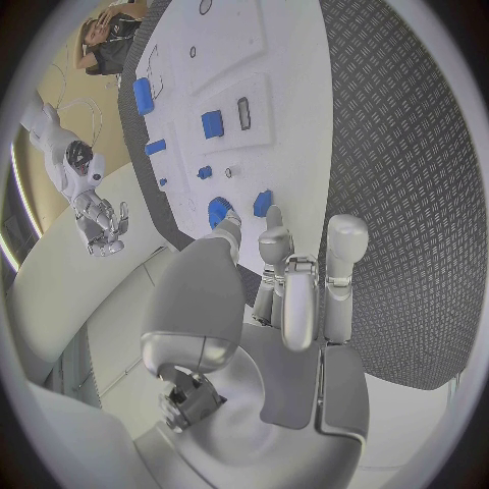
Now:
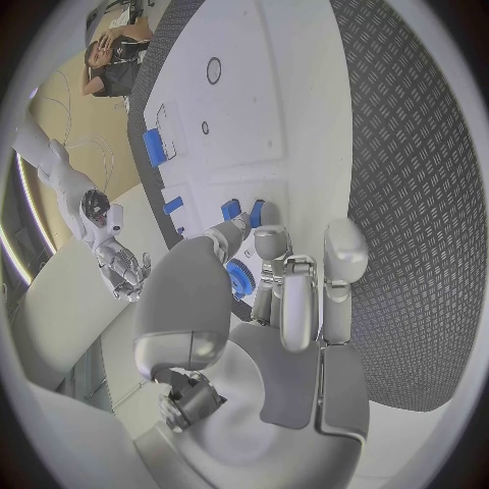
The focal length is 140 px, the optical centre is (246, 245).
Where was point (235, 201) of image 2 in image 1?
[217, 111]
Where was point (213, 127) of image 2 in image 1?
[200, 50]
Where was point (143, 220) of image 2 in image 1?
[130, 200]
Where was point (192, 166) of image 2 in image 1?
[177, 99]
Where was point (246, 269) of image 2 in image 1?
[227, 204]
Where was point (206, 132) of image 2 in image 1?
[193, 56]
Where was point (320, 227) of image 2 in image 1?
[306, 115]
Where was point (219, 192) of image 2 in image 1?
[201, 112]
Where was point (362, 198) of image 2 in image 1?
[347, 80]
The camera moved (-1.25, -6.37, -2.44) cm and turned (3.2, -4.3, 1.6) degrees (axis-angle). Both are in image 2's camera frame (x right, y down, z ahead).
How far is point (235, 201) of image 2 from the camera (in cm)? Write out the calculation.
Match in image 1: (217, 111)
Lens distortion: too large to triangulate
Depth ≈ 14.7 cm
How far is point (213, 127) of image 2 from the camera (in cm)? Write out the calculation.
Match in image 1: (200, 50)
Lens distortion: too large to triangulate
Depth ≈ 12.3 cm
